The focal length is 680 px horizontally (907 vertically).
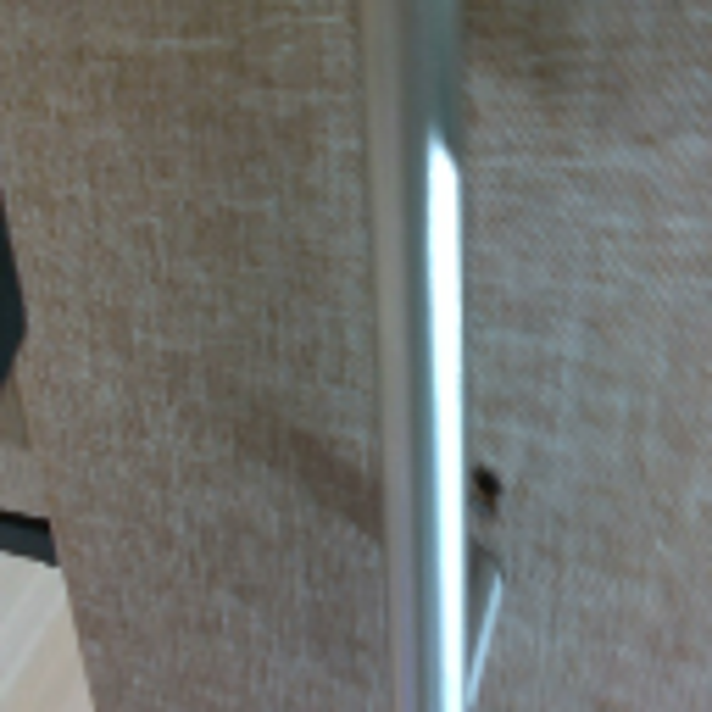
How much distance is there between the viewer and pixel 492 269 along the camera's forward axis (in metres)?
0.114

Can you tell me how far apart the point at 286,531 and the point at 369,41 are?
0.293ft

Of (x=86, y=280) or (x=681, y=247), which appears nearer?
(x=681, y=247)

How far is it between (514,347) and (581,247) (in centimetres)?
1.7

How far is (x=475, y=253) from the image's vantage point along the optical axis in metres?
0.114

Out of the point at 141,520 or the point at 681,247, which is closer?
the point at 681,247

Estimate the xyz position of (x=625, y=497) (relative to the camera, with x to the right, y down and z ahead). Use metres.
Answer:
(0.046, 0.018, 0.118)

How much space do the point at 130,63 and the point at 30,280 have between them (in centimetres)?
4.8

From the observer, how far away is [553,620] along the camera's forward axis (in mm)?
131

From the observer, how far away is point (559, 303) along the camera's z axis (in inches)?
4.39

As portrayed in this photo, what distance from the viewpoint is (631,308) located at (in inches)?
4.25

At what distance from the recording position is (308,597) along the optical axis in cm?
15.2

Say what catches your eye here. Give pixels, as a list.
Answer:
- silver strip [425,364]

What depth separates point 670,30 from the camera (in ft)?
0.310

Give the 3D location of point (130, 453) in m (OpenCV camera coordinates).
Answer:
(-0.052, 0.017, 0.157)

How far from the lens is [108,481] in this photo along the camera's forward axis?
163 millimetres

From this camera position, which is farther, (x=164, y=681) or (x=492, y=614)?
(x=164, y=681)
